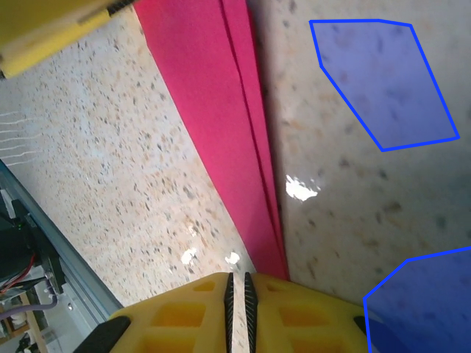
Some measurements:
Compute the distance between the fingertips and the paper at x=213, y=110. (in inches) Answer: approximately 2.2 in
